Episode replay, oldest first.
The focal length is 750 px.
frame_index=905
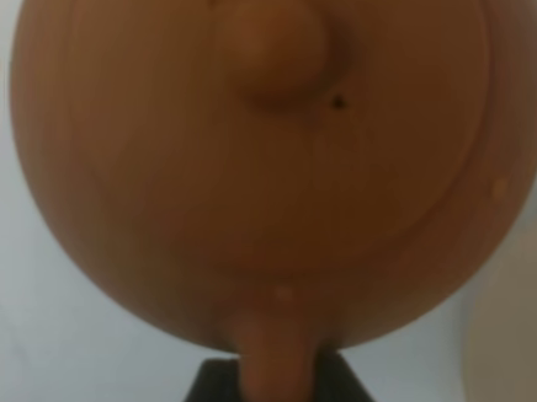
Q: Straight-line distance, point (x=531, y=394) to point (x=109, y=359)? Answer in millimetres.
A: around 135 mm
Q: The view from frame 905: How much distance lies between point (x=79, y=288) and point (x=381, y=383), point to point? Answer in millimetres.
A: around 107 mm
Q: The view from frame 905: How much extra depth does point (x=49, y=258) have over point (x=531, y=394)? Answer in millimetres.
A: around 36 mm
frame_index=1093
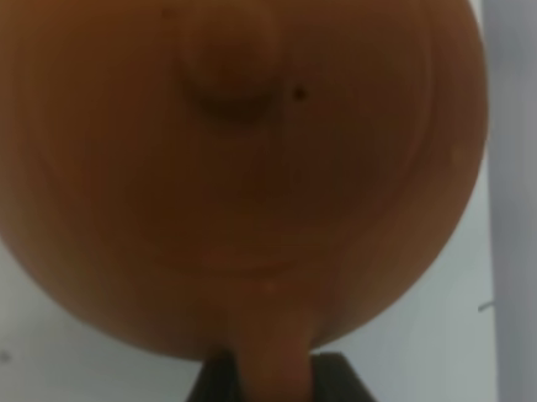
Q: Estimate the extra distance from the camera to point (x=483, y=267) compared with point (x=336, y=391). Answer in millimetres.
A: around 220 mm
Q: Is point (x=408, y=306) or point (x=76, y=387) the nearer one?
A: point (x=76, y=387)
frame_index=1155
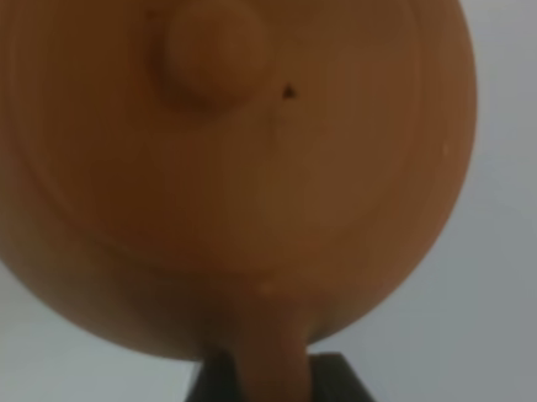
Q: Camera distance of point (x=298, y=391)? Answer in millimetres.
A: around 104 mm
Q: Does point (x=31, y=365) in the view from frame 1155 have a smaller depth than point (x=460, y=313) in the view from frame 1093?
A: yes
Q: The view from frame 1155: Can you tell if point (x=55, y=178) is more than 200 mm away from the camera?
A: no
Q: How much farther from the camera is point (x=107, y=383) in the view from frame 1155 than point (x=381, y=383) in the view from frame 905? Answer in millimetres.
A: 46 mm
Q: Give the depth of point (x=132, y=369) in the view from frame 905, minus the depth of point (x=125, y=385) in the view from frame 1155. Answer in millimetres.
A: -46 mm
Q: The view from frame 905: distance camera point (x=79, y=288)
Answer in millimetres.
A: around 259 mm
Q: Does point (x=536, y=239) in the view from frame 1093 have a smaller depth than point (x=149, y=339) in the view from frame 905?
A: no
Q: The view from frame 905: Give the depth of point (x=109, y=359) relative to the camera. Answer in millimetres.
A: around 256 mm
